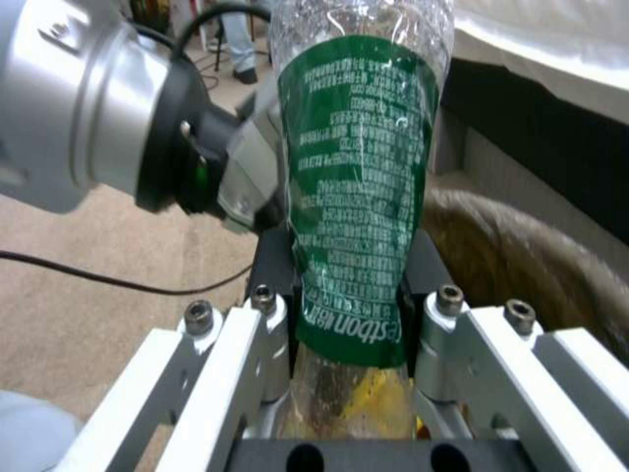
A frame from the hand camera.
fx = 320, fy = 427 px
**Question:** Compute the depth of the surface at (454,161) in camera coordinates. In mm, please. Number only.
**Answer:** 868

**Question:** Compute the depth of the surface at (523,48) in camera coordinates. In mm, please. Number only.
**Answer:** 435

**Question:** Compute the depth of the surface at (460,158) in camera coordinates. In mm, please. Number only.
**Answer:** 863

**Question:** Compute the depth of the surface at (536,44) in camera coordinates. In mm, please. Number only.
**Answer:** 417

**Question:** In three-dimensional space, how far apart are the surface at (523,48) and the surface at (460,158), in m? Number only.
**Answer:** 0.442

